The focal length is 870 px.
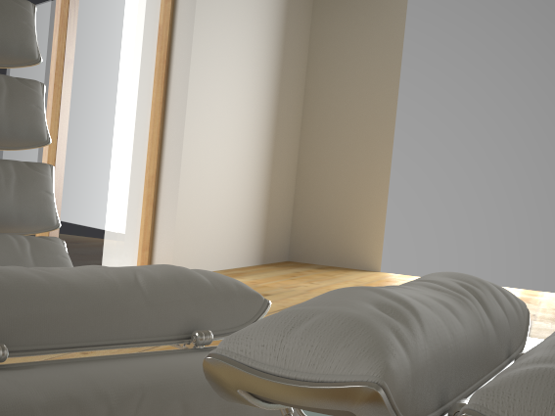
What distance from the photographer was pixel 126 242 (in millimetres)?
4581

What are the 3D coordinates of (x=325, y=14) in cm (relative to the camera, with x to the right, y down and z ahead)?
(37, -149, 671)

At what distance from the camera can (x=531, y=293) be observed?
19.5ft

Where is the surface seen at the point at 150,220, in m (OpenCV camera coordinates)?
(-0.70, 0.07, 4.79)

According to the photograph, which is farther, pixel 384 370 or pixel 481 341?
pixel 481 341

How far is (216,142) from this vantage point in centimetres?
521

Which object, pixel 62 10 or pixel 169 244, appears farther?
pixel 169 244

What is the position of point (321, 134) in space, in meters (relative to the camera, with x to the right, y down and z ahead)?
(0.34, -0.57, 6.71)

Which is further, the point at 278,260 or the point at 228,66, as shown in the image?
the point at 278,260

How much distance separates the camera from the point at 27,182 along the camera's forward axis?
1.51 m

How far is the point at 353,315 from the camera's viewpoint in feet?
1.86

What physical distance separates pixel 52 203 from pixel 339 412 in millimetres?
1103

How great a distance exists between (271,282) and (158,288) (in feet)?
12.9

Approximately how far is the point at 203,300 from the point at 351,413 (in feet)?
1.94

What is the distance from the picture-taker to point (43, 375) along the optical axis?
88cm

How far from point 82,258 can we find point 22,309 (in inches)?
131

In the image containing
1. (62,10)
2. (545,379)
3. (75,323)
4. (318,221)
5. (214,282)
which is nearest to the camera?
(545,379)

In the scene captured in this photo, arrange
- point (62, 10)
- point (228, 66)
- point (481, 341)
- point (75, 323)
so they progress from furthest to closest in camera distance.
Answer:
point (228, 66) → point (62, 10) → point (75, 323) → point (481, 341)

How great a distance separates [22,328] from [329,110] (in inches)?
231

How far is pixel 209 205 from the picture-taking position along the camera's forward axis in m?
5.20

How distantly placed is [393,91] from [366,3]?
2.32 feet

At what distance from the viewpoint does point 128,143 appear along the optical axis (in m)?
4.50

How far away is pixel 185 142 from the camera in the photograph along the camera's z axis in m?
4.79
